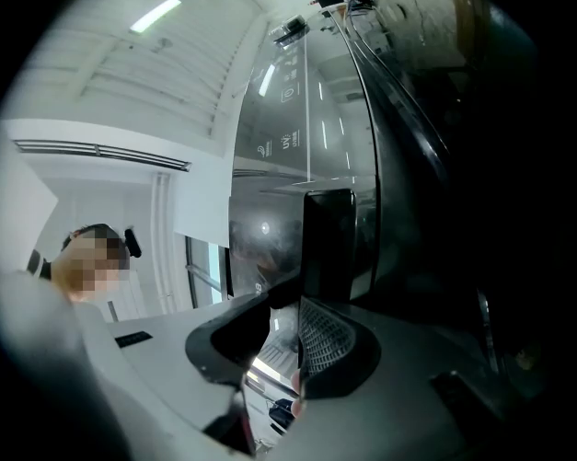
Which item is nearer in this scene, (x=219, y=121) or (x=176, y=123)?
(x=176, y=123)

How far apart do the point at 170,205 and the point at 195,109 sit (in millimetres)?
2450

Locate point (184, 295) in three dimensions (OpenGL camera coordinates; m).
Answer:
(-2.784, -1.775, -3.026)

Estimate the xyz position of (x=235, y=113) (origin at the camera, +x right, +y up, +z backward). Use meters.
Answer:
(-0.740, 1.628, -1.514)

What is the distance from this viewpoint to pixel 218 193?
166.2 centimetres

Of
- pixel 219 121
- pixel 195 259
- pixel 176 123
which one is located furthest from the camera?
pixel 195 259

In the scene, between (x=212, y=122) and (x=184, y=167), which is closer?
(x=212, y=122)

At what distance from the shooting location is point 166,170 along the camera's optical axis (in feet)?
8.06

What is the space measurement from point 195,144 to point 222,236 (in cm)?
115.9

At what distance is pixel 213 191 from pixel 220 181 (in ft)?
0.69

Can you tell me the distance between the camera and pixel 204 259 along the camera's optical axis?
2605mm

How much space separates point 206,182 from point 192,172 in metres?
0.68

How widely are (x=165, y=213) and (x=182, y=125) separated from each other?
239.4 centimetres

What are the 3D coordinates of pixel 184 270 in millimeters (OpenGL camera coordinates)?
(-2711, -1073, -3064)

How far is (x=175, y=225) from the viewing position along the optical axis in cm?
270.7

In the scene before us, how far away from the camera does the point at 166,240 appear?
278.8 centimetres

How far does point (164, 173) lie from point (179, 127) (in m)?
2.38

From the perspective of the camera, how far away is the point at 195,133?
1253 millimetres

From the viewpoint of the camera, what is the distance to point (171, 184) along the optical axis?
274.0 centimetres

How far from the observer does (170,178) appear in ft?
8.94

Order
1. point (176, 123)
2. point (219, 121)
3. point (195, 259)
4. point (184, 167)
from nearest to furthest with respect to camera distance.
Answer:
1. point (176, 123)
2. point (219, 121)
3. point (184, 167)
4. point (195, 259)

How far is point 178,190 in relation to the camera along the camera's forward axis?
2.56 metres
